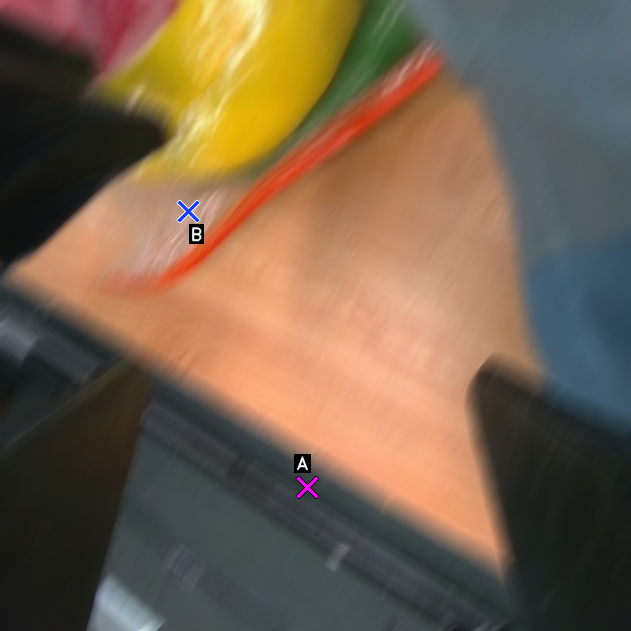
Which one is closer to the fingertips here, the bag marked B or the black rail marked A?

the black rail

